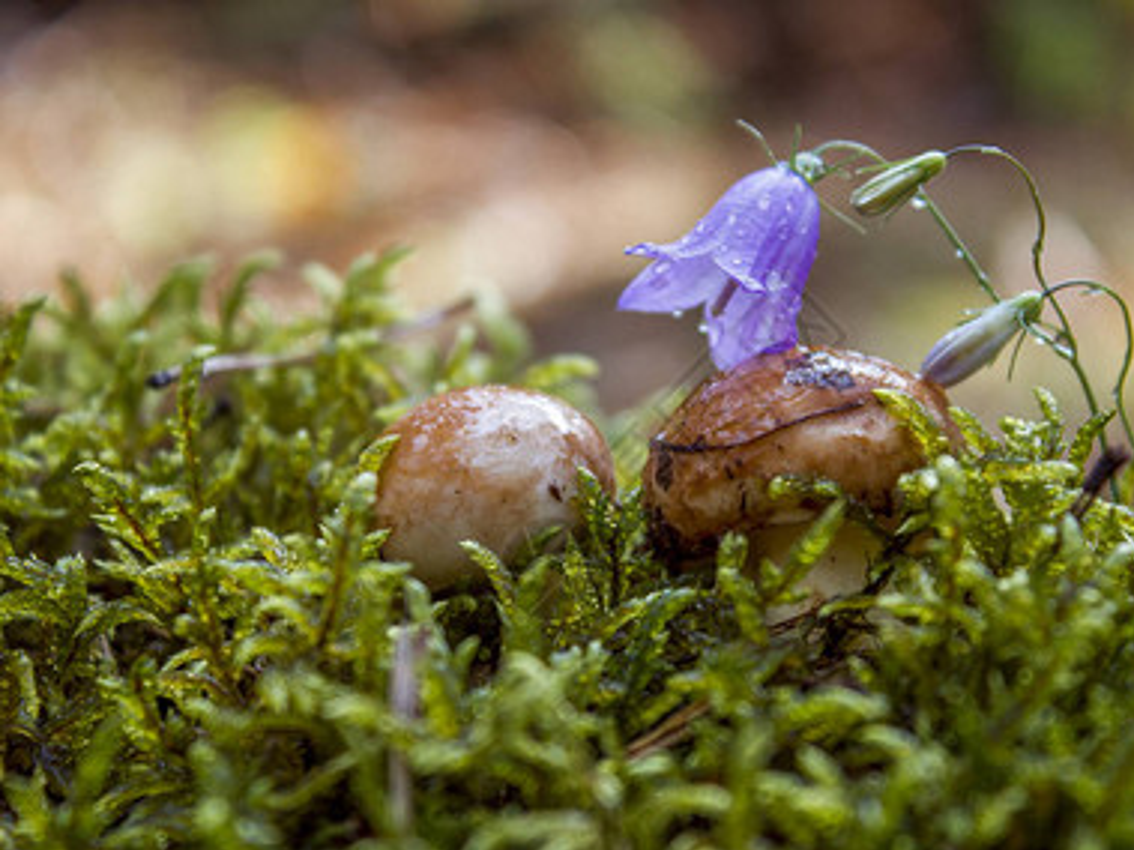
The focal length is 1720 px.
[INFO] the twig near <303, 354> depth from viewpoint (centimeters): 22.8
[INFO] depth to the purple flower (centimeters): 18.0
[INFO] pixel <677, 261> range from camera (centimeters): 18.7
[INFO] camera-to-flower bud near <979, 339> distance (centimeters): 17.6
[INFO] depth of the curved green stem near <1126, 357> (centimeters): 17.7
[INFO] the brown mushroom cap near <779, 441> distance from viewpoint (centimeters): 16.7
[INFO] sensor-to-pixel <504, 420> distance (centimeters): 17.7
